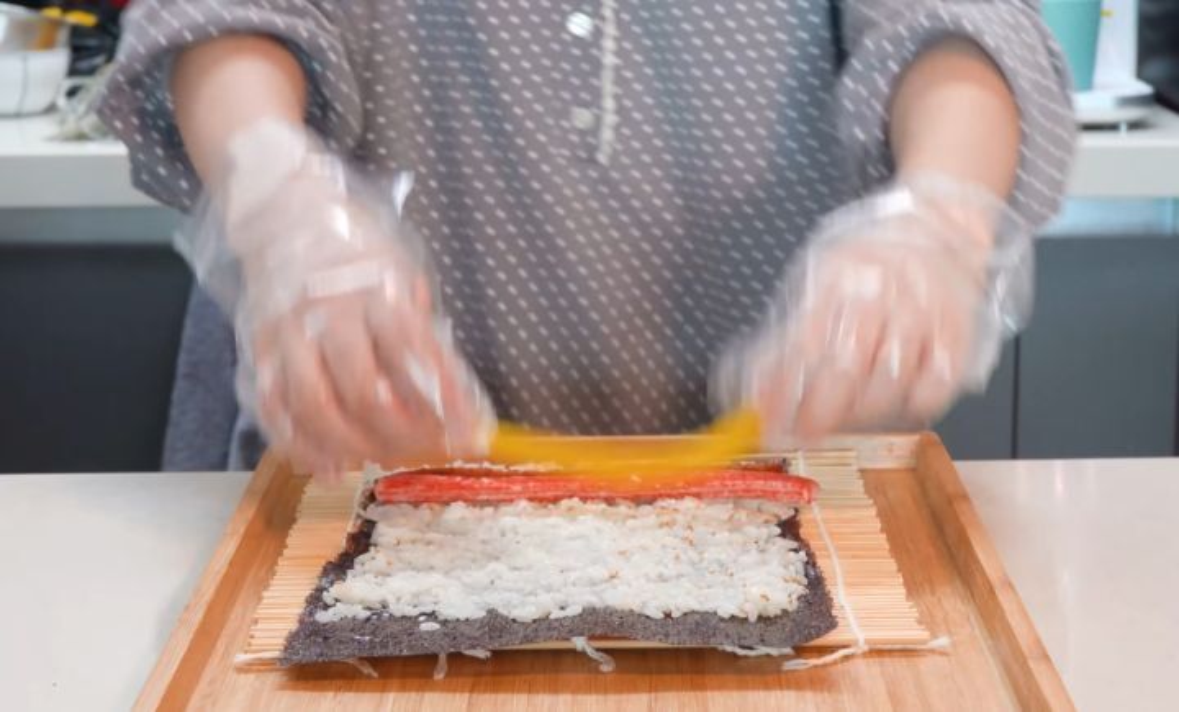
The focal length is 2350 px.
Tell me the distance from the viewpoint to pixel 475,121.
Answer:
42.6 inches
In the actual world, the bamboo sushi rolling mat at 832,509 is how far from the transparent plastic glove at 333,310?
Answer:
10.2 inches
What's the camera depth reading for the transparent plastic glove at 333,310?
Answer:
34.6 inches
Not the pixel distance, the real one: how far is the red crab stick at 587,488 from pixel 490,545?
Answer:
2.4 inches
